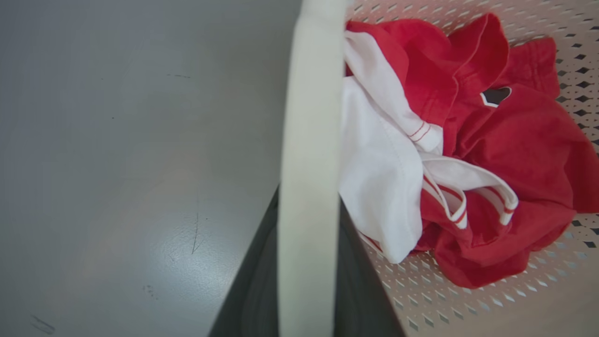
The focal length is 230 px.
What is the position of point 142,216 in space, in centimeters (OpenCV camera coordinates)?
(-12.7, 4.5, 18.2)

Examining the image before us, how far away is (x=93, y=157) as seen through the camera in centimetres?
16.5

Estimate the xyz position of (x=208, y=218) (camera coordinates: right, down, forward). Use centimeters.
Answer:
(-7.8, 5.0, 19.7)

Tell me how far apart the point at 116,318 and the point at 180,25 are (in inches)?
9.86

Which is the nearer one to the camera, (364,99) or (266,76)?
(364,99)

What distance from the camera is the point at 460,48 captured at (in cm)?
14.4

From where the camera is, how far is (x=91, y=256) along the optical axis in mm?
176

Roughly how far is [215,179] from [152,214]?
57mm

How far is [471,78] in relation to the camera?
0.522 ft

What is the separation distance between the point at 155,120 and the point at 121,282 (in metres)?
0.141

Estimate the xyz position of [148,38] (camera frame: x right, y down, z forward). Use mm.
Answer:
(-108, -88, 160)

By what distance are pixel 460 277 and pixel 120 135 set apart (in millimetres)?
273

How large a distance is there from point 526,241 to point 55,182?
34.4 cm

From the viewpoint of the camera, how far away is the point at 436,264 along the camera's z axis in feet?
0.570

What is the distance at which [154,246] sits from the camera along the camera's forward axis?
188 millimetres

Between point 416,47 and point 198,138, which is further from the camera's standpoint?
point 198,138

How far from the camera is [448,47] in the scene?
0.146 m

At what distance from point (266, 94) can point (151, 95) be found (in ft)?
0.285

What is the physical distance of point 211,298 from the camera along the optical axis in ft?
0.689

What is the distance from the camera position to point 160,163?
178mm

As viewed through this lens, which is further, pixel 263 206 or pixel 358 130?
pixel 263 206
